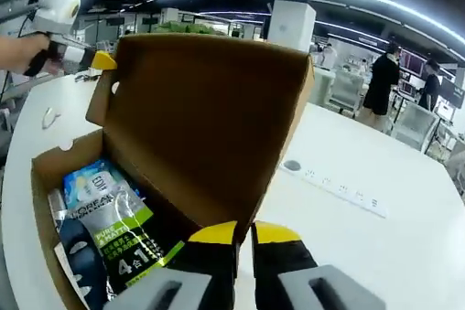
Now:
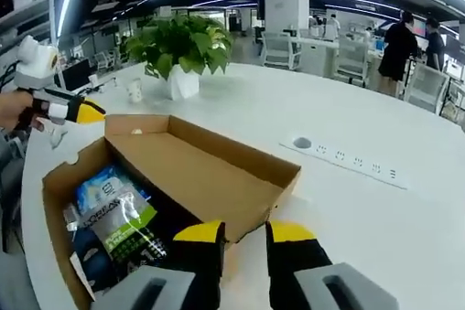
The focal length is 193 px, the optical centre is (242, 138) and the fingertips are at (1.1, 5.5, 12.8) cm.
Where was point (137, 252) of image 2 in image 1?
[130, 251]
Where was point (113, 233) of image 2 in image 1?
[106, 229]
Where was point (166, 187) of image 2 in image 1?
[164, 189]
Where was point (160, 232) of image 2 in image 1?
[154, 234]
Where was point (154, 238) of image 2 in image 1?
[148, 239]
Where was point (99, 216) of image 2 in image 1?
[89, 209]
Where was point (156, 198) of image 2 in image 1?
[151, 200]
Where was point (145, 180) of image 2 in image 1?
[141, 180]
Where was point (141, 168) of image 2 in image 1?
[138, 167]
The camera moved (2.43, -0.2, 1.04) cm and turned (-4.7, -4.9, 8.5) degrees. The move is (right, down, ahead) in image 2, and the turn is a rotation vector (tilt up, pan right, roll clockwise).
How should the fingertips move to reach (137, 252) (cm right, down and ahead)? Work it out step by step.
In image 1: (130, 251)
Lens distortion: too large to triangulate
Depth by eye ≈ 14.0 cm
Right of the camera ≈ -10.0 cm
Down from the camera ≈ 10.9 cm
From the fingertips = (right, down, depth) − fingertips = (-10.0, 10.9, 14.0) − (1.1, 5.5, 12.8) = (-11.1, 5.4, 1.2) cm
Would the fingertips close on that exact spot? no
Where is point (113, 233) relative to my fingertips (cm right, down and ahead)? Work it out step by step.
In image 1: (106, 229)
Lens distortion: too large to triangulate
Depth by eye ≈ 15.3 cm
Right of the camera ≈ -13.7 cm
Down from the camera ≈ 10.2 cm
From the fingertips = (right, down, depth) − fingertips = (-13.7, 10.2, 15.3) − (1.1, 5.5, 12.8) = (-14.8, 4.7, 2.5) cm
Would the fingertips close on that exact spot? no
